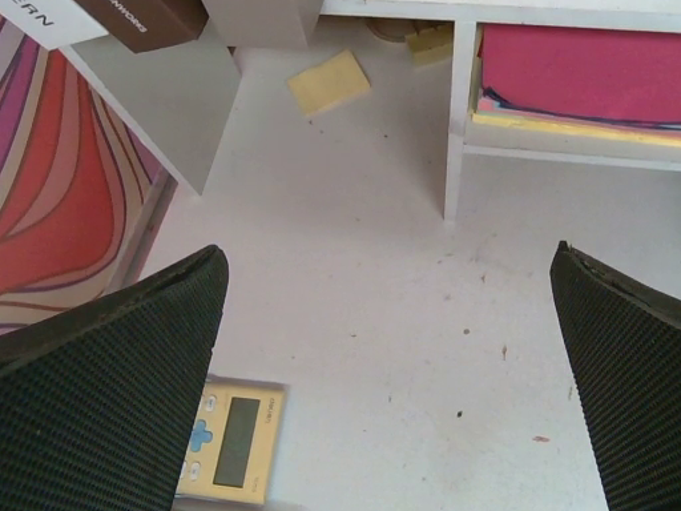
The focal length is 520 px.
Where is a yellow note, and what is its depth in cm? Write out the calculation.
Pixel: (335, 81)
Edges: (296, 101), (359, 69)
Size in the image = √((359 - 296)² + (101 - 69)²) = 71 px
Real size ≈ 7.4 cm
Depth = focal length × real size / size in the image = 520 × 7.4 / 71 = 54.2 cm
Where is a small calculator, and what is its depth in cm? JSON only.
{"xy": [226, 467], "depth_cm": 37.5}
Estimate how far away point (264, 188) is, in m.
0.499
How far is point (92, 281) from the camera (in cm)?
49.5
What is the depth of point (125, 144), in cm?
51.4
